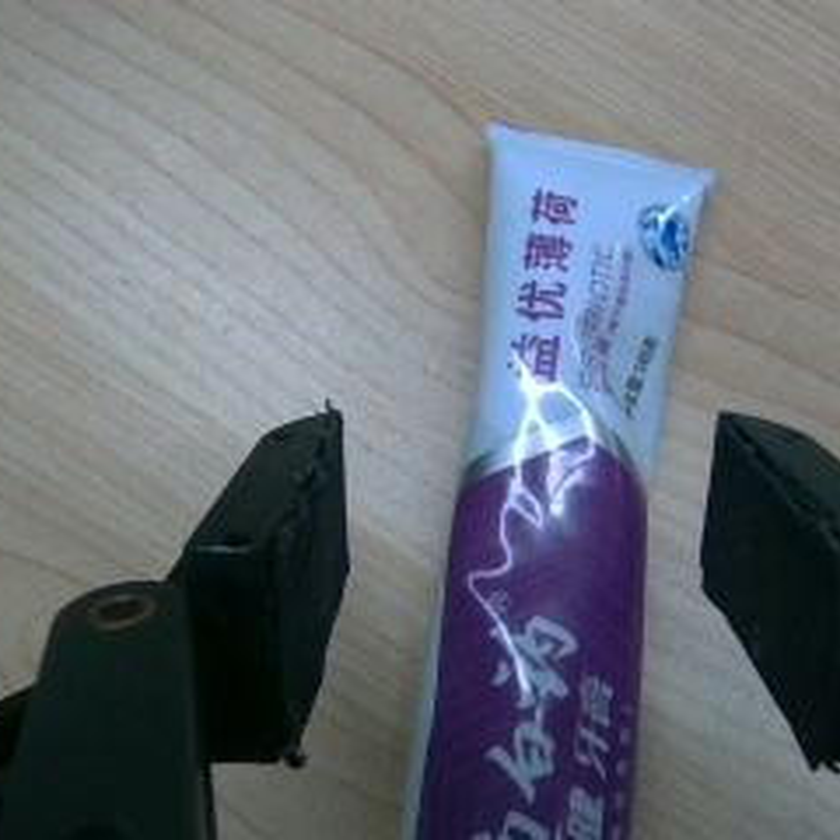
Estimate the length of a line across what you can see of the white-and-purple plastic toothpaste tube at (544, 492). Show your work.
Actual size: about 3.0 cm
Endpoints: (461, 482), (645, 505)
Size in the image = sqrt((645 - 461)^2 + (505 - 482)^2) = 185 px
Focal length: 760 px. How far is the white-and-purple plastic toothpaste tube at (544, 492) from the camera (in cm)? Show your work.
Distance = focal length * actual size / size in the image = 760 * 3.0 / 185 = 12.3 cm
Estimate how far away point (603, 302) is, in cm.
13.1
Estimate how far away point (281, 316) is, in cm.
15.0
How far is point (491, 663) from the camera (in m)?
0.11
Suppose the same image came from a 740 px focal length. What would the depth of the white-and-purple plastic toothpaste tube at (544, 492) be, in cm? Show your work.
Distance = focal length * actual size / size in the image = 740 * 3.0 / 185 = 12.0 cm
